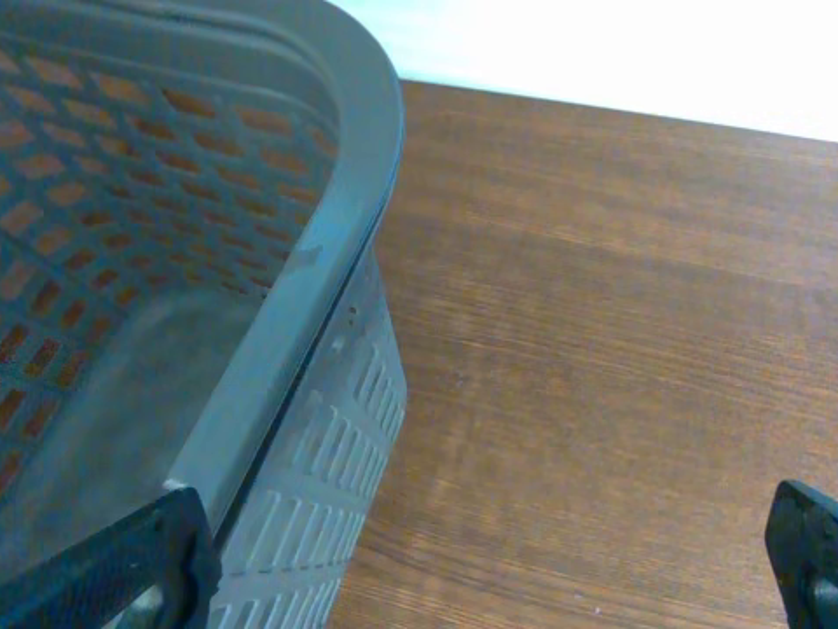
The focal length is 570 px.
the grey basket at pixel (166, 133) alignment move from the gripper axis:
Left by 15.5 cm / up by 3.2 cm
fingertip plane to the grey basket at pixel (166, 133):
20.8 cm
